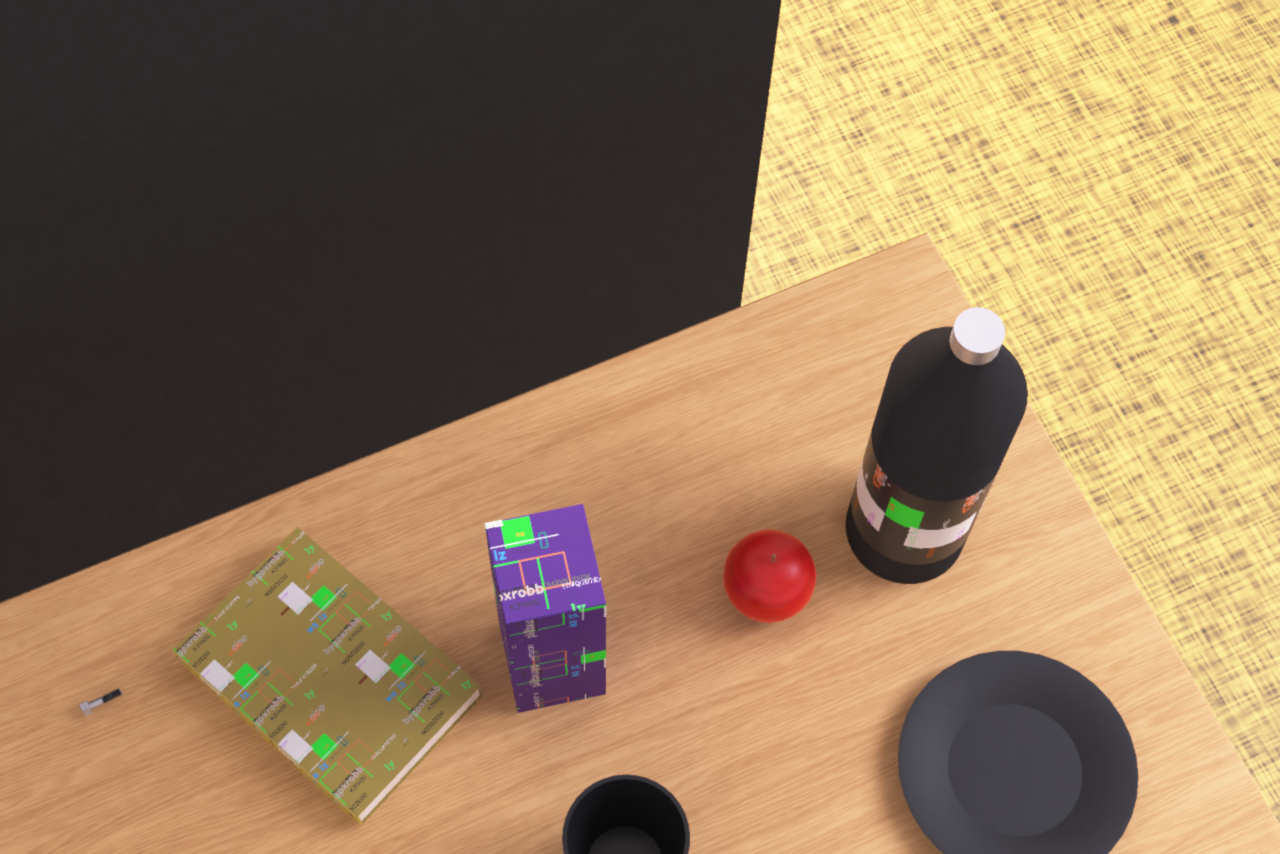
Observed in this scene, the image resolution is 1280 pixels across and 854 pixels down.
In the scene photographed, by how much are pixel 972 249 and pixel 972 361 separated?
119.0cm

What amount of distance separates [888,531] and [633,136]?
1.864ft

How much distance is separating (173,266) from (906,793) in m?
0.747

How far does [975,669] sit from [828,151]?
1.116m

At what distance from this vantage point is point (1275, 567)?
2149mm

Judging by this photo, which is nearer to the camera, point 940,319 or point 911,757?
point 911,757

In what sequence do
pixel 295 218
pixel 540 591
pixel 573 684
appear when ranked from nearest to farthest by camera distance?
1. pixel 540 591
2. pixel 573 684
3. pixel 295 218

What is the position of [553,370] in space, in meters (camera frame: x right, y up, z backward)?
(-0.093, 0.061, -2.111)

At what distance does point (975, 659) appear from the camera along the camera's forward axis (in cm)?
137.2

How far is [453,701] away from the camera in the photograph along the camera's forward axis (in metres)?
1.343

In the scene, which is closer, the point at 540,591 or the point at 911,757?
the point at 540,591

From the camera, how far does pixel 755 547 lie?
1.360 meters

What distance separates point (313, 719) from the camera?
1.336 metres

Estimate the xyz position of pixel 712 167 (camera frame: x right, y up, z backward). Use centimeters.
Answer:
(7.0, 24.9, -187.6)

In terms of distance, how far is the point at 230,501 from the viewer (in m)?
2.046

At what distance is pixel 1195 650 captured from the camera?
210.8cm

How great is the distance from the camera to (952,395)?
117.6 cm
